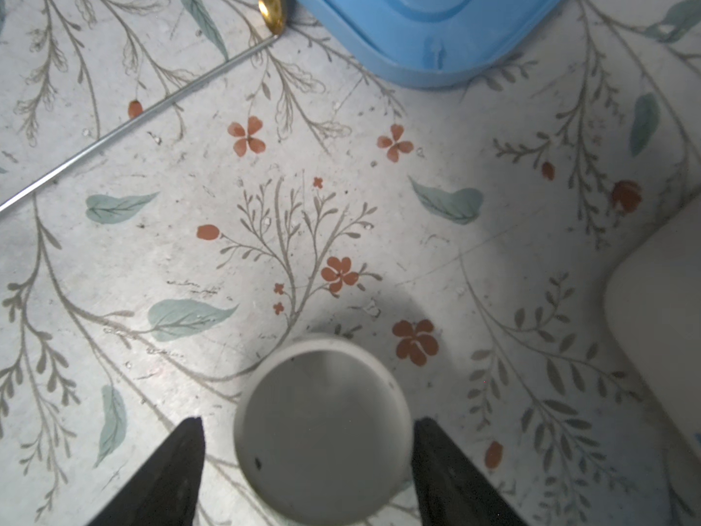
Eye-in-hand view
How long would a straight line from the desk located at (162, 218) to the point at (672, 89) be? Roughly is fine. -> As the crow flies, the desk located at (162, 218) to the point at (672, 89) is 20 centimetres.
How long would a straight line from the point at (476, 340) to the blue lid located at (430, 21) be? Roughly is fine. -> As the crow flies, the point at (476, 340) to the blue lid located at (430, 21) is 11 centimetres.
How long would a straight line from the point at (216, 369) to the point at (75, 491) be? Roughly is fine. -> As the crow flies, the point at (216, 369) to the point at (75, 491) is 6 centimetres.
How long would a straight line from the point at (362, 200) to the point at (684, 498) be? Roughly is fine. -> As the crow flies, the point at (362, 200) to the point at (684, 498) is 16 centimetres.
